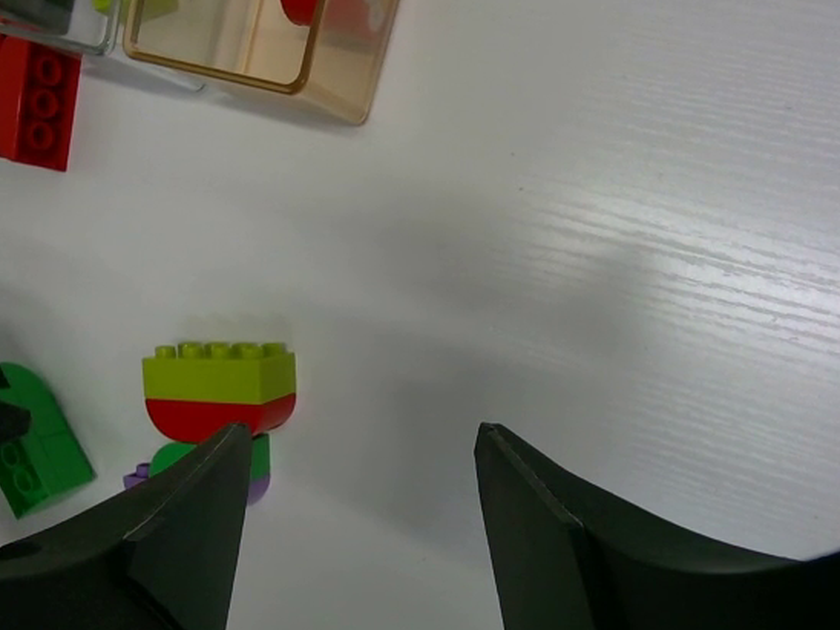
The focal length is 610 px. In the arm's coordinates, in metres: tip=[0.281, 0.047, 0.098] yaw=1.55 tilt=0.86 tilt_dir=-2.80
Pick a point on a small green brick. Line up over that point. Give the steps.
Small green brick: at (196, 373)
Going straight down, the gripper lands at: (466, 383)
Gap right in the picture ≈ -0.114 m
Gap up in the picture ≈ 0.004 m
Picture right, in the arm's axes = (cos(yaw), sin(yaw)) = (cos(1.55), sin(1.55)) = (0.021, 1.000)
Picture up, in the arm's axes = (-sin(yaw), cos(yaw)) = (-1.000, 0.021)
Move = gap right · picture right + gap up · picture up = -0.114 · (0.021, 1.000) + 0.004 · (-1.000, 0.021) = (-0.006, -0.114) m
New position = tip + move = (0.281, 0.047) + (-0.006, -0.114) = (0.275, -0.067) m
Distance to move = √((-0.006)² + (-0.114)²) = 0.114 m
Already lined up (within 0.02 m)? 0.114 ≥ 0.02, so no
